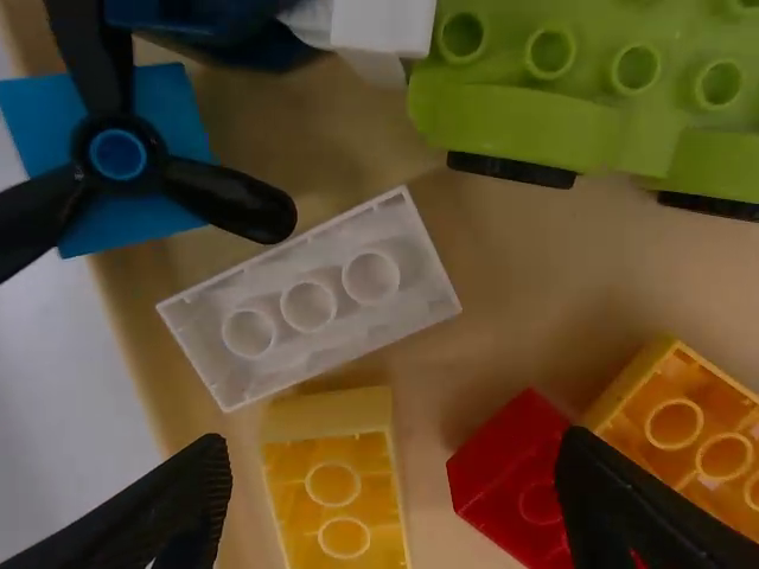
What's the forward offset of the black propeller seen at [119, 154] from the fingertips along the tool axis? Roughly is fine.
approximately 2 centimeters
If we only count the gripper's forward direction, how far is the white brick seen at [310, 296] from the fingertips? Roughly is fine.
approximately 3 centimeters
Is the white brick seen at [310, 296] on the gripper's right or left side?
left
aim check on the yellow brick seen at [337, 493], tolerance 4 centimeters
Reply YES or NO.
YES
To aim at the black propeller seen at [119, 154], where should the TCP go, across and up or down? Roughly is fine.
5 centimeters left and 6 centimeters up
Sideways and up-down adjustment to point the claw at the red brick seen at [516, 468]? Roughly is fine.
3 centimeters right and 2 centimeters down
Is the tool tip left of the orange-yellow brick seen at [688, 427]? Reply YES or NO.
YES
